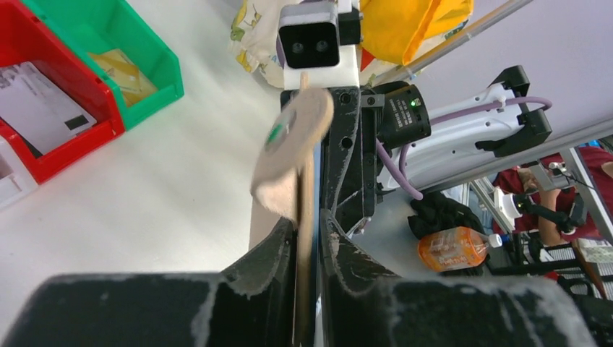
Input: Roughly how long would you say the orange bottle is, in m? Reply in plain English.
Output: My estimate is 0.20 metres.
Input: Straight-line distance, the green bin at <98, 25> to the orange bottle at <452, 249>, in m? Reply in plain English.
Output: Estimated: 0.87 metres.
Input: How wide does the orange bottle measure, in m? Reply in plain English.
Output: Approximately 0.10 metres.
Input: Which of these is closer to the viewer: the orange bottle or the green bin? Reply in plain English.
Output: Looks like the green bin.
